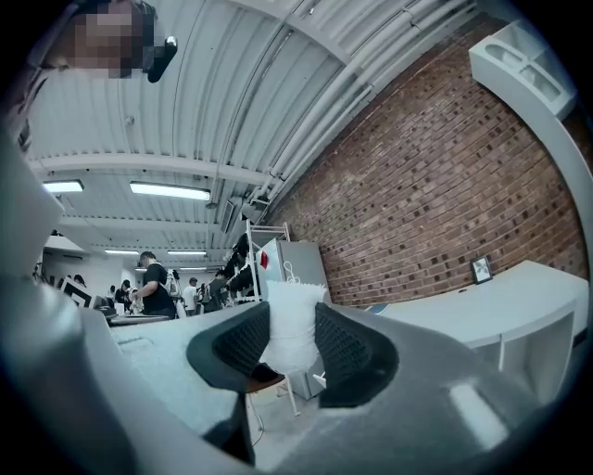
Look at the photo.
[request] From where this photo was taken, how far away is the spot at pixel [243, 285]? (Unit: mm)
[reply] 1859
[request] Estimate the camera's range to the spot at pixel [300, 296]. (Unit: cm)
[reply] 9.9
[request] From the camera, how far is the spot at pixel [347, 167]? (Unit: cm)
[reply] 132.1
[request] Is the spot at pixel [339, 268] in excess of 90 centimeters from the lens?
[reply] Yep.
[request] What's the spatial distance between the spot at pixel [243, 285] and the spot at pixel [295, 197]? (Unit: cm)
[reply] 149.4
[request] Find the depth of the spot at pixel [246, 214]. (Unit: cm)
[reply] 271.4
